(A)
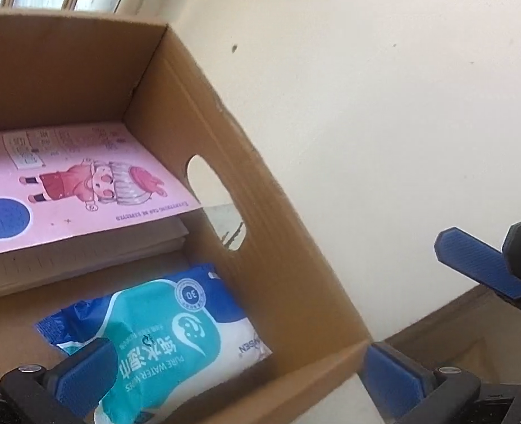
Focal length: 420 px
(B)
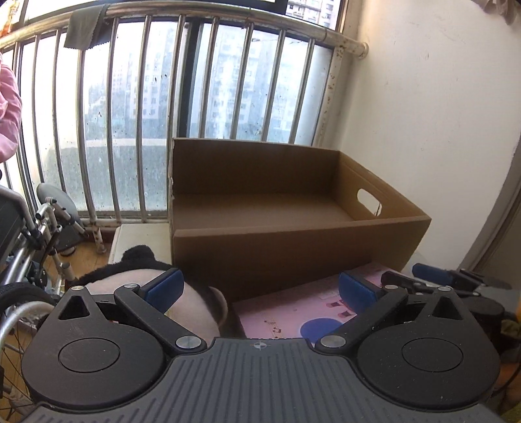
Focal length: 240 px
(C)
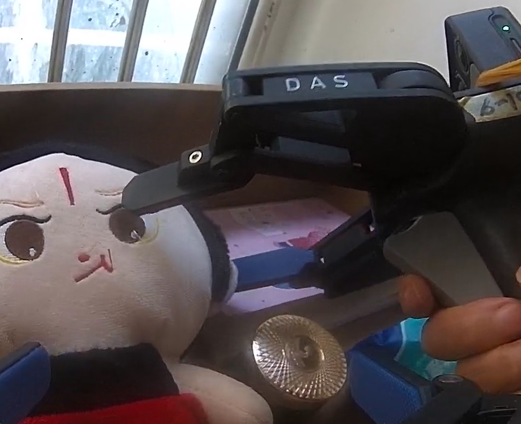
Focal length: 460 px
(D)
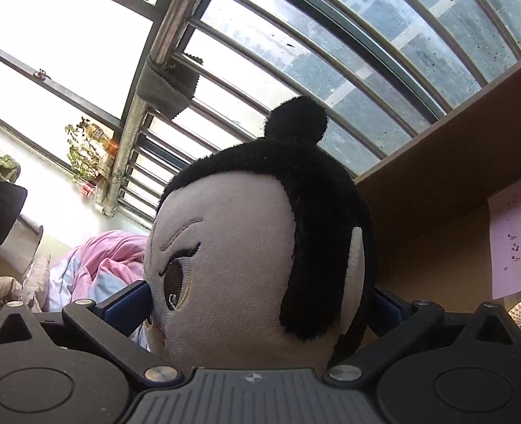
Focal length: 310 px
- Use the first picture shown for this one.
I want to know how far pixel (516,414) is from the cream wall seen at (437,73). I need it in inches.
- ~17.8 inches.
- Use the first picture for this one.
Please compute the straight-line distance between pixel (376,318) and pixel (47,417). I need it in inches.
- ~20.2 inches.
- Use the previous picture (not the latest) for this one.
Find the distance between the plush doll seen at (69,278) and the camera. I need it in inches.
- ~6.4 inches.
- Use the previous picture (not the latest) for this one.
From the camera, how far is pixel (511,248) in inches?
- ~5.7 inches.
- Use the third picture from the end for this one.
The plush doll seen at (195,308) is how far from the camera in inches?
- ~5.5 inches.
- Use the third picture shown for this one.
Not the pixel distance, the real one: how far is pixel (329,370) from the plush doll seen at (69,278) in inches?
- ~5.5 inches.
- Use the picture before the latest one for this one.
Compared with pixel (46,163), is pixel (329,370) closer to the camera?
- No.
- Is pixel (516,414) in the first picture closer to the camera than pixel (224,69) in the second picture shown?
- Yes.
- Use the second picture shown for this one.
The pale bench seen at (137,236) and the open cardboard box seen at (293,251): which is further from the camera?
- The pale bench.
